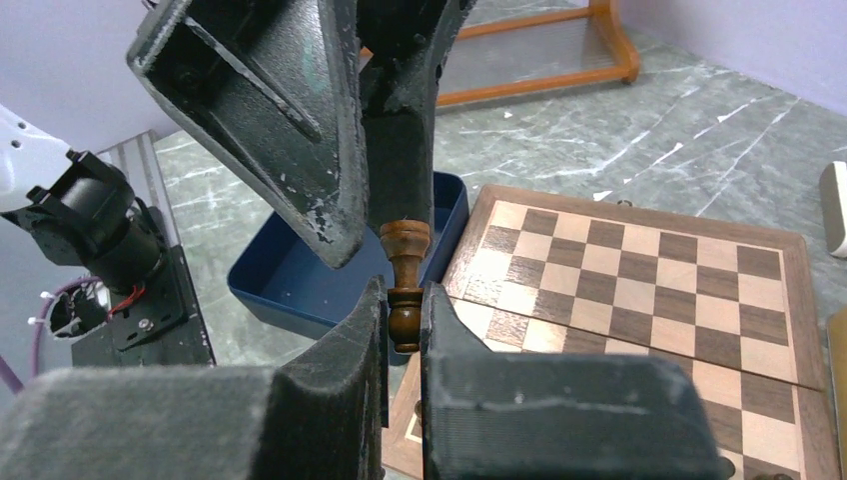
**Question:** Must the jaws be moved left so they line up with the blue box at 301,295? Write 1 for yes and 0 for no.
**Answer:** 1

**Question:** What side-to-side motion aligns the claw with the board at 580,275?
**Answer:** That's 136 mm to the right.

**Question:** How far does the hand have to reach forward to get level with the blue box?
**Answer:** 157 mm in the pointing direction.

